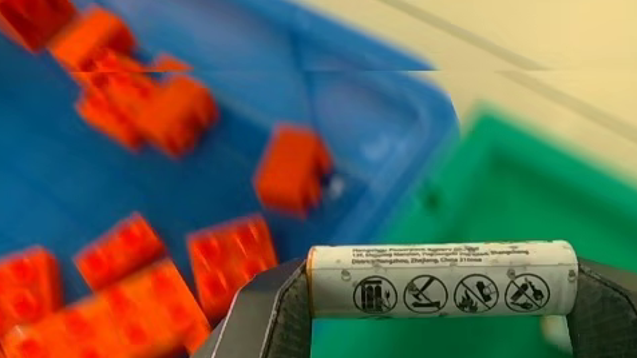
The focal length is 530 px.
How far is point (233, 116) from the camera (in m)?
0.23
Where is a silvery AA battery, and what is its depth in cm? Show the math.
Position in the image: (486, 278)
Opposite edges: (309, 282), (577, 277)
Apparent size = √((577 − 309)² + (282 − 277)²) = 268 px
Physical size ≈ 4.7 cm
Distance from the camera = focal length × physical size ÷ apparent size = 530 × 4.7 ÷ 268 = 9.3 cm
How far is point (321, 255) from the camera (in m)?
0.10
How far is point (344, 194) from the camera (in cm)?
21.2
